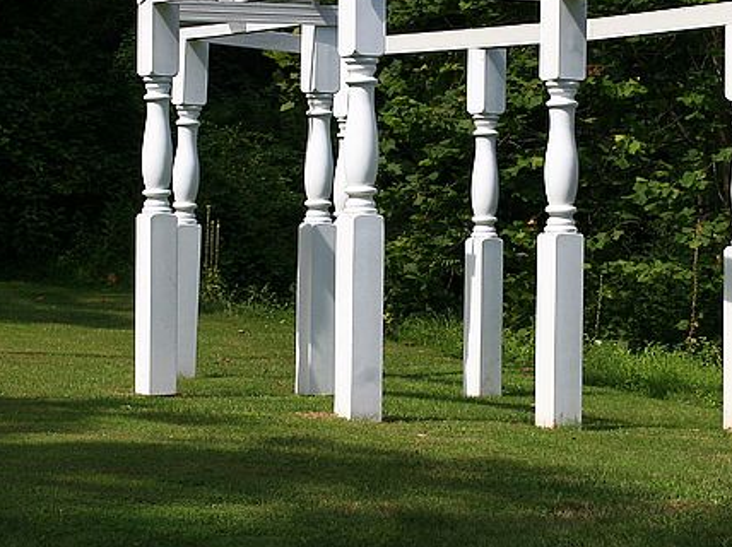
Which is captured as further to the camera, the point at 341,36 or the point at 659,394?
the point at 659,394

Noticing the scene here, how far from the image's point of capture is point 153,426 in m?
11.4

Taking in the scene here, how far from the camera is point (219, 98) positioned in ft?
99.9

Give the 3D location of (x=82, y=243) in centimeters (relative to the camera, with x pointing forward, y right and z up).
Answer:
(2805, -417, 44)

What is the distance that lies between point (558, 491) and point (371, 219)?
2.88 m

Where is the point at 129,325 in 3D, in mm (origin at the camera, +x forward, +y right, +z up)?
(20386, -2536, -558)

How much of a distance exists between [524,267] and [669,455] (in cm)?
999

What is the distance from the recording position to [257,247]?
25.9 metres

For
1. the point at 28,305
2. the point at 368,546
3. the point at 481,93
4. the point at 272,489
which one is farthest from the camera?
the point at 28,305

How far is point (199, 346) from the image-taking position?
17658 mm

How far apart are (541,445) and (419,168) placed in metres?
9.82

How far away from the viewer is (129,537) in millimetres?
7638

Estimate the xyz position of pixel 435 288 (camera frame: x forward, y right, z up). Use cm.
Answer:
(2076, 76, -16)

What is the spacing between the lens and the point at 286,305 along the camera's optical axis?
23745 millimetres

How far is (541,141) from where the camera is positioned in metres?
20.2

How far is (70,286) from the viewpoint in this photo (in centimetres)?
2697

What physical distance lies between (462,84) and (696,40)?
2514 millimetres

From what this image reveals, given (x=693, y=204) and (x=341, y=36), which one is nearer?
(x=341, y=36)

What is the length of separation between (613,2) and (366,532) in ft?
39.5

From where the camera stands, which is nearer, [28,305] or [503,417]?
[503,417]

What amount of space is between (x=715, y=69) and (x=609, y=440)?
8869mm

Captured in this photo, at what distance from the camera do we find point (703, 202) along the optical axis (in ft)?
64.2

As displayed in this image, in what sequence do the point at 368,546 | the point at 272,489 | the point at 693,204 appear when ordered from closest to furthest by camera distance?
1. the point at 368,546
2. the point at 272,489
3. the point at 693,204
